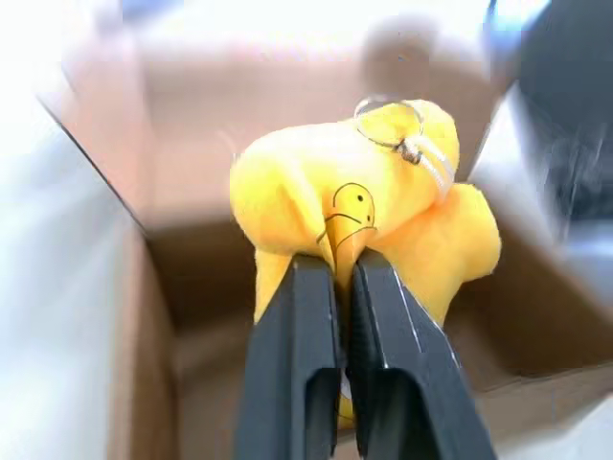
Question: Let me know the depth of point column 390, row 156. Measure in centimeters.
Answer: approx. 10.2 cm

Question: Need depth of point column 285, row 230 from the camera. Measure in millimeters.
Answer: approx. 83 mm

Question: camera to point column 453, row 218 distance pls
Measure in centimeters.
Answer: approx. 11.7 cm

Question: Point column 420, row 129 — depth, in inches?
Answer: approx. 4.5 in

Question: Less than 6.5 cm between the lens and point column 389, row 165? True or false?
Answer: false

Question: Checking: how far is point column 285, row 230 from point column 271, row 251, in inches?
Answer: approx. 0.4 in

